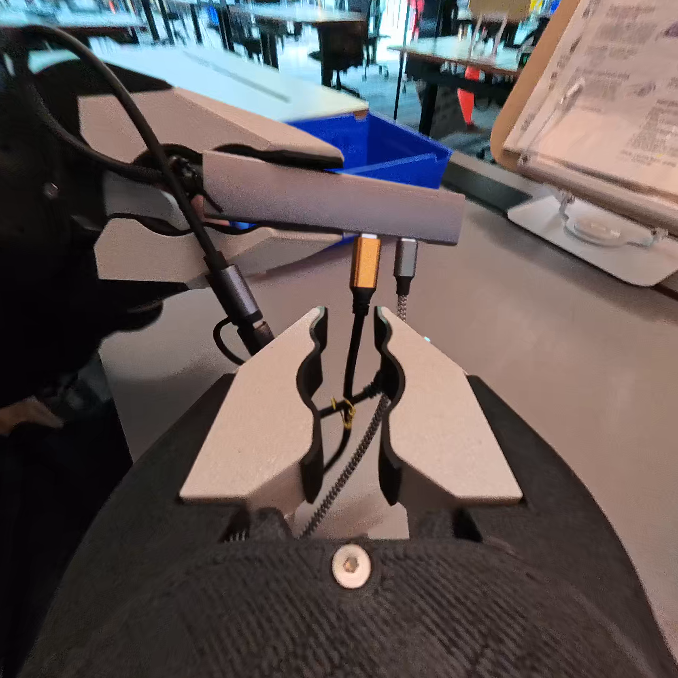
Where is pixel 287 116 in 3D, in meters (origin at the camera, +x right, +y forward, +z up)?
(-0.121, 0.789, 0.533)

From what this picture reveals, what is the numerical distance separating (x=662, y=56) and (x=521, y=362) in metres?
0.35

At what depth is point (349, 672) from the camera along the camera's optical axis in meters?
0.04

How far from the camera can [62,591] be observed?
52 millimetres

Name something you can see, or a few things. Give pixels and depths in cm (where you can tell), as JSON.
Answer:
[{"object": "blue bin", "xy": [400, 152]}, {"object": "grey table", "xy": [551, 370], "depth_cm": 31.3}, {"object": "document stand", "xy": [619, 118], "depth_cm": 35.3}, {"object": "silver USB-C plug", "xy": [405, 257], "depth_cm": 13.5}, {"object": "grey hub", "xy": [332, 211], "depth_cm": 12.3}, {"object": "orange USB-C plug", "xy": [364, 263], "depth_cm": 13.0}]

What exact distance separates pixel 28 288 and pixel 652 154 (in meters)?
0.54

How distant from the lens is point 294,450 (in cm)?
7.2

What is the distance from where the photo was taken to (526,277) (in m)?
0.41

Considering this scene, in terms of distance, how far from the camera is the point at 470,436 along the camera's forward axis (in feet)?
0.24

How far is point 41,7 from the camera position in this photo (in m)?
2.33

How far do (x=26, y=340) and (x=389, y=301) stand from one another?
313 mm

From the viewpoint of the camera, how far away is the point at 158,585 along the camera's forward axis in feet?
0.16

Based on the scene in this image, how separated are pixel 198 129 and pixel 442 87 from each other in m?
3.00

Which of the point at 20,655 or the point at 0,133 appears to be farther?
the point at 20,655

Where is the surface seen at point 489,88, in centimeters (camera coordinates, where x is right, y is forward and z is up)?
(77.1, 162.9, 127.1)

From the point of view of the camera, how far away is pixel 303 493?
0.243 ft

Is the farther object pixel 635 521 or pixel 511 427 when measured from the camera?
pixel 635 521

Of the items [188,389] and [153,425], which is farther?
[188,389]
